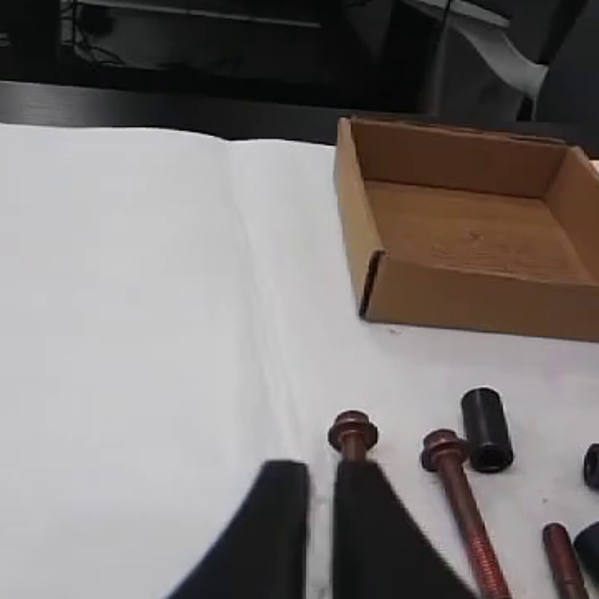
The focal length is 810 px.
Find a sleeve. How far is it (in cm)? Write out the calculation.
Position in the image: (483, 429)
Edge pixels: (477, 388), (495, 472)
Apparent size = √((495 − 477)² + (472 − 388)²) = 86 px
True size ≈ 3.6 cm
Distance from the camera = focal length × true size ÷ apparent size = 810 × 3.6 ÷ 86 = 33.9 cm
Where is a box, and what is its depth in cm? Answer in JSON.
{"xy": [508, 295], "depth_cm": 39.3}
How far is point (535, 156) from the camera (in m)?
0.52
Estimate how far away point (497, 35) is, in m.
1.30
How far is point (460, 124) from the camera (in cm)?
61.5
